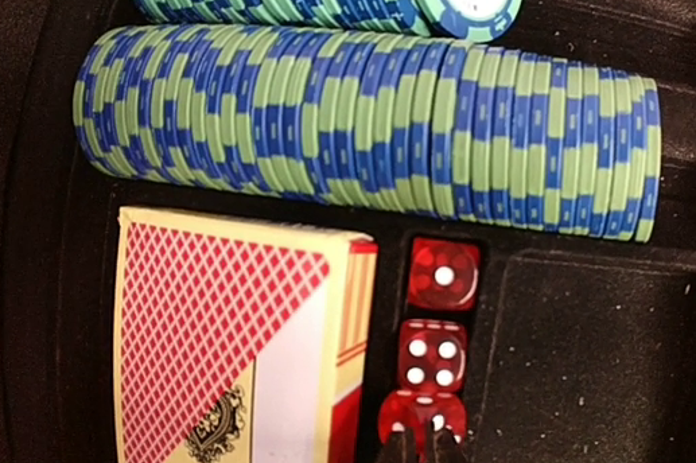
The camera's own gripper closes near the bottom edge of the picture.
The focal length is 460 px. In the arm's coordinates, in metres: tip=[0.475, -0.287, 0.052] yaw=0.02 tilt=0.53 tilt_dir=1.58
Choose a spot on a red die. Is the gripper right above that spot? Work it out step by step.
Red die: pixel (404, 409)
Where the gripper would land: (420, 447)
Error right in the picture: about -0.004 m
Error up in the picture: about 0.006 m
Picture right, in the arm's axes = (cos(yaw), sin(yaw)) = (cos(0.02), sin(0.02)) = (1.000, 0.020)
Picture up, in the arm's axes = (-sin(yaw), cos(yaw)) = (-0.020, 1.000)
Move = error right * picture right + error up * picture up = -0.004 * (1.000, 0.020) + 0.006 * (-0.020, 1.000) = (-0.004, 0.006) m
New position = tip + move = (0.475, -0.287) + (-0.004, 0.006) = (0.471, -0.281) m
Distance to move = sqrt((-0.004)^2 + 0.006^2) = 0.007 m
Lined up (within 0.02 m)? 0.007 < 0.02, so yes
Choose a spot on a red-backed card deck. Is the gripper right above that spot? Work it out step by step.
Red-backed card deck: pixel (240, 322)
Where the gripper would land: (420, 447)
Error right in the picture: about -0.038 m
Error up in the picture: about 0.029 m
Picture right, in the arm's axes = (cos(yaw), sin(yaw)) = (cos(0.02), sin(0.02)) = (1.000, 0.020)
Picture up, in the arm's axes = (-sin(yaw), cos(yaw)) = (-0.020, 1.000)
Move = error right * picture right + error up * picture up = -0.038 * (1.000, 0.020) + 0.029 * (-0.020, 1.000) = (-0.039, 0.028) m
New position = tip + move = (0.475, -0.287) + (-0.039, 0.028) = (0.436, -0.259) m
Distance to move = sqrt((-0.039)^2 + 0.028^2) = 0.048 m
Lined up (within 0.02 m)? 0.048 >= 0.02, so no
